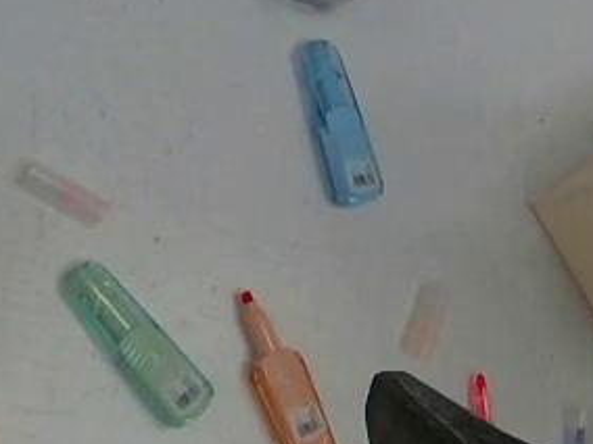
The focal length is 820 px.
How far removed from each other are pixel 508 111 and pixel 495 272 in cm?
9.3

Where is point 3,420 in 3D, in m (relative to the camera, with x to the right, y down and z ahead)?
(-0.124, 0.084, 0.329)

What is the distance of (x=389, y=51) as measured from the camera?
458 millimetres

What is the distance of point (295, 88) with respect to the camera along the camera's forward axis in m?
0.427

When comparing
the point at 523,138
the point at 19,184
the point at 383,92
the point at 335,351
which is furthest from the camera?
the point at 523,138

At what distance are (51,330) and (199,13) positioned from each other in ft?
0.566

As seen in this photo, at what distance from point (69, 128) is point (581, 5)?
0.325 metres

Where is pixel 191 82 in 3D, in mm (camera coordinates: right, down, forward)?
(-52, -67, 400)

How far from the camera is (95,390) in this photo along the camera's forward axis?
0.350 metres

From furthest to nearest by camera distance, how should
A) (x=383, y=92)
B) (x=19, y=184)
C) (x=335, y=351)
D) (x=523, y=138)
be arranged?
(x=523, y=138) > (x=383, y=92) > (x=335, y=351) > (x=19, y=184)

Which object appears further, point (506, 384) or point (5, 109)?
point (506, 384)

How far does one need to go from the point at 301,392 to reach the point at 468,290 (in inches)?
4.69

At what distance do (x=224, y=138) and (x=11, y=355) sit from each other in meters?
0.146

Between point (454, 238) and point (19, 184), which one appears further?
point (454, 238)

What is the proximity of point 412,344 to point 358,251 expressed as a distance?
0.056 meters

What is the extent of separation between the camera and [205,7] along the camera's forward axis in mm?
412

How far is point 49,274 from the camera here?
1.150 feet

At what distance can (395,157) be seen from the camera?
0.447 meters

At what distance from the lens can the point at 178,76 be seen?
0.398 metres

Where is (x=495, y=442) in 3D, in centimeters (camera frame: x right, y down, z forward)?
(2.5, 2.9, 10.8)

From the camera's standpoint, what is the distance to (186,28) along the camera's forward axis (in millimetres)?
405

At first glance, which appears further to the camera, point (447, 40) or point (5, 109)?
point (447, 40)

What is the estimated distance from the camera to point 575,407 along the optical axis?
1.541 ft
